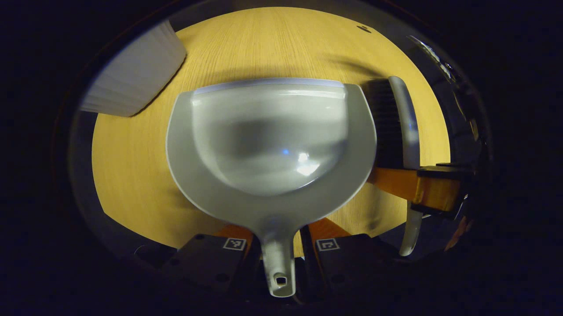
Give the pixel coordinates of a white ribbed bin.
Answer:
(132, 74)

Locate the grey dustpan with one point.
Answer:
(272, 144)

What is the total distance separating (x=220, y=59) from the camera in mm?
119
